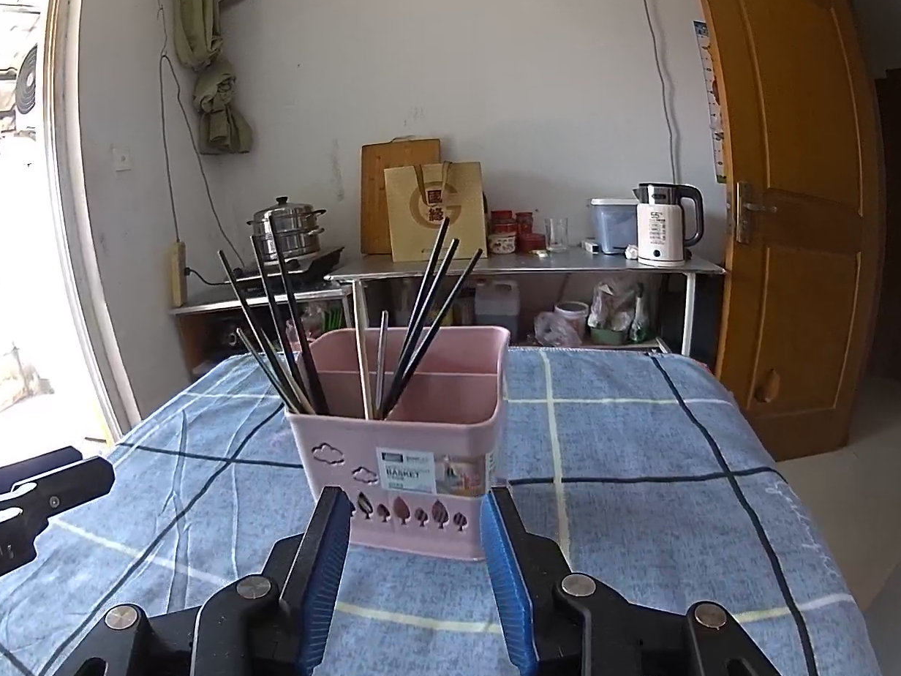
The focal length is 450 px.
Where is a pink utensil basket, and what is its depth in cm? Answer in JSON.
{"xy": [416, 472], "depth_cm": 28.7}
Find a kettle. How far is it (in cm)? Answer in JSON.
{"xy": [664, 241], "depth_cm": 106.4}
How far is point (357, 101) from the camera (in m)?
1.49
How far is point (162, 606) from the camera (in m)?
0.27
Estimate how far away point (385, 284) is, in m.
1.58
